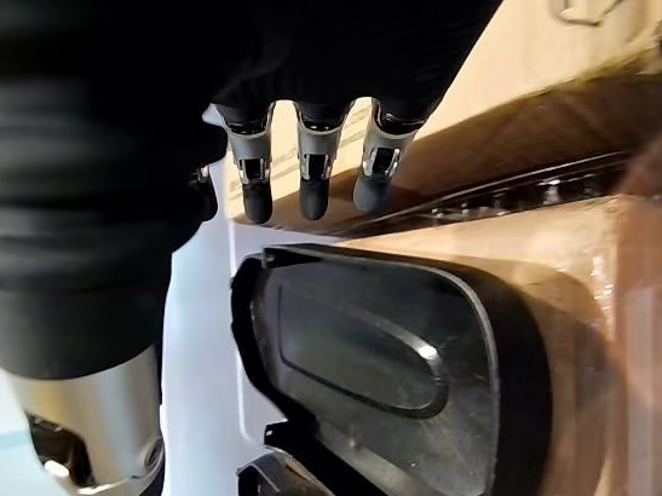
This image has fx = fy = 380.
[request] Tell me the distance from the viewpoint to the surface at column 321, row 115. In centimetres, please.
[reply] I'd estimate 12.5 centimetres.
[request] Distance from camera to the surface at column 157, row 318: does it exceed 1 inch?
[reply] Yes.
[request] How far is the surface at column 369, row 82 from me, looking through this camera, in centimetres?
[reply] That's 8.3 centimetres.
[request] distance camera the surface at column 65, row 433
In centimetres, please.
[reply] 6.4 centimetres from the camera.
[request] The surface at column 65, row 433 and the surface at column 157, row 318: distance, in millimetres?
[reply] 28 millimetres or so.
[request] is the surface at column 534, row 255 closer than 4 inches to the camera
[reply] No.
